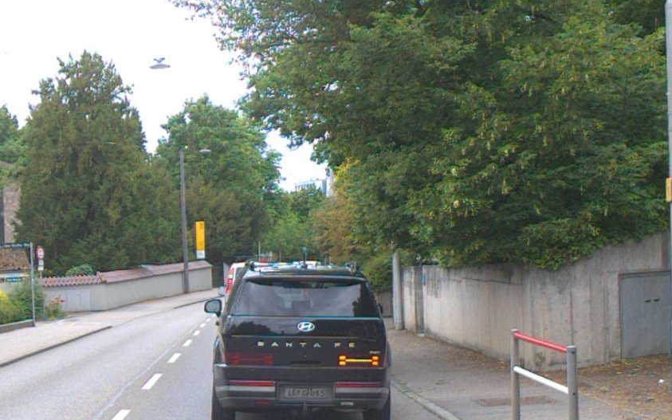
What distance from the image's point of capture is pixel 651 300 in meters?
19.8

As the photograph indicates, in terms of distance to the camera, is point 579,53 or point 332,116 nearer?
point 579,53

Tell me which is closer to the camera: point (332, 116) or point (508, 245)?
point (508, 245)

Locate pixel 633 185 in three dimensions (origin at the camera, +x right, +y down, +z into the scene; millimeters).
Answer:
(4361, -334, 19185)

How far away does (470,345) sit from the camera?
2479 centimetres

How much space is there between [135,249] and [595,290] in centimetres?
5555

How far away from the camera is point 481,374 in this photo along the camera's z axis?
19.7 m

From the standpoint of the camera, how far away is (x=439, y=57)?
1891 cm

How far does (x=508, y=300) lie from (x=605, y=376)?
10.3 ft

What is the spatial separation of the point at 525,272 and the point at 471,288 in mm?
4622

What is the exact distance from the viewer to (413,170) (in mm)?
19607

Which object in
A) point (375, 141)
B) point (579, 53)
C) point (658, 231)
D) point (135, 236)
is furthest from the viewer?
point (135, 236)

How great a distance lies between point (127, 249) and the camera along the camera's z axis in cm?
7581

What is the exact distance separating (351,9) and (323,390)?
9804 mm

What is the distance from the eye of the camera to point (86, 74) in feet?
243

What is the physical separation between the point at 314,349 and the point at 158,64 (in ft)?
71.9

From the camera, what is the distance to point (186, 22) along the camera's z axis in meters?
22.1

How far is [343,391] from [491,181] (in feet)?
23.0

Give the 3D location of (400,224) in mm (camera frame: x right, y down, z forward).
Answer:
(1058, 234, 21220)

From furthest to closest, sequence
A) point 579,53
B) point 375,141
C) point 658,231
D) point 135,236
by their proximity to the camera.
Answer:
1. point 135,236
2. point 375,141
3. point 658,231
4. point 579,53

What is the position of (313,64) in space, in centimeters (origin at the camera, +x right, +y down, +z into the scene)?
(-42, -253, 2387)

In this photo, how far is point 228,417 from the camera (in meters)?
12.9
